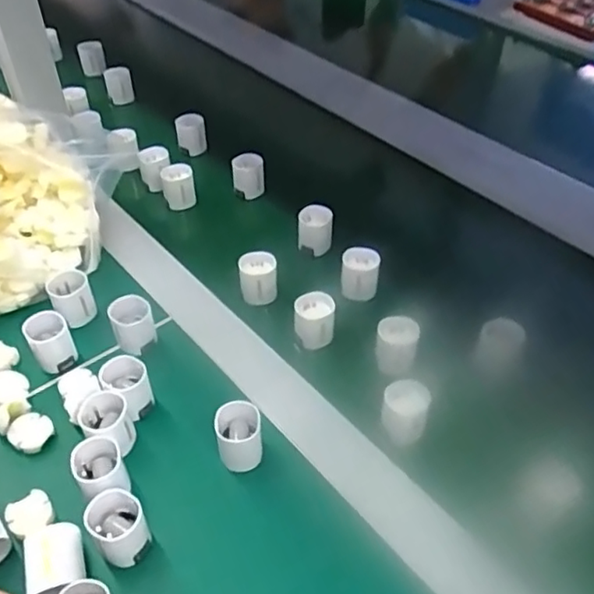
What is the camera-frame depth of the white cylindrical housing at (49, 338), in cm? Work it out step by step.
Edge pixels: (36, 313), (66, 371)
Actual size across the view: about 4.8 cm
Apparent size = sqrt((66 - 36)^2 + (371 - 313)^2) = 65 px
Focal length: about 620 px
Depth = focal length * actual size / apparent size = 620 * 4.8 / 65 = 45.8 cm
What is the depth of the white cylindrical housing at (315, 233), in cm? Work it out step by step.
Edge pixels: (316, 204), (316, 257)
Actual size across the view: about 4.8 cm
Apparent size = 257 - 204 = 53 px
Depth = focal length * actual size / apparent size = 620 * 4.8 / 53 = 56.2 cm
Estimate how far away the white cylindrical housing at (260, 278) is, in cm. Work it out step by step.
Edge pixels: (257, 251), (257, 306)
Actual size across the view: about 4.6 cm
Apparent size = 306 - 251 = 55 px
Depth = focal length * actual size / apparent size = 620 * 4.6 / 55 = 51.9 cm
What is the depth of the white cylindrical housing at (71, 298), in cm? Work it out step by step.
Edge pixels: (62, 271), (82, 326)
Actual size across the view: about 4.6 cm
Apparent size = sqrt((82 - 62)^2 + (326 - 271)^2) = 59 px
Depth = focal length * actual size / apparent size = 620 * 4.6 / 59 = 48.3 cm
